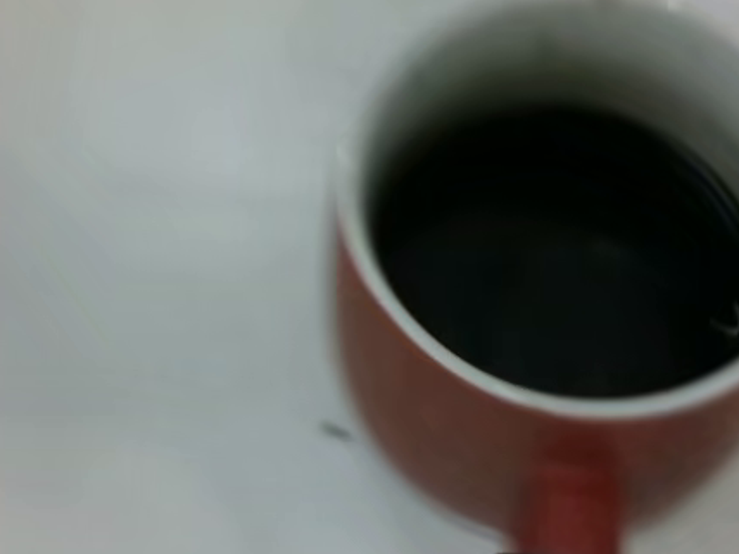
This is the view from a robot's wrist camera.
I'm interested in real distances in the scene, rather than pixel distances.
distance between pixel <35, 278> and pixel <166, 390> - 5.1 cm
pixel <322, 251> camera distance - 29.0 cm
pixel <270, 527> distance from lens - 26.3 cm
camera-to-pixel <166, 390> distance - 27.6 cm
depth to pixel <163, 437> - 27.2 cm
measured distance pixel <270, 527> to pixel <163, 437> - 3.7 cm
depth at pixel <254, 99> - 30.9 cm
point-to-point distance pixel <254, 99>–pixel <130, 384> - 9.1 cm
